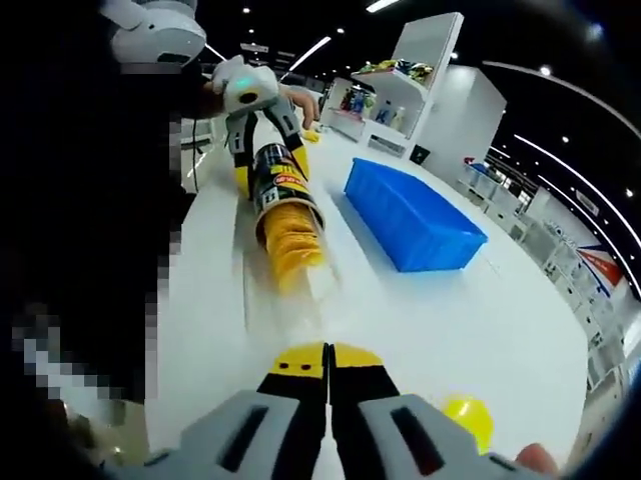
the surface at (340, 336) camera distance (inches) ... 6.3
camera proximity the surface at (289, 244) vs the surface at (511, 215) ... surface at (289, 244)
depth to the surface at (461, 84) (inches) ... 76.2
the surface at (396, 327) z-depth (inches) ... 7.2
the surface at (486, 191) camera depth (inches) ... 81.0
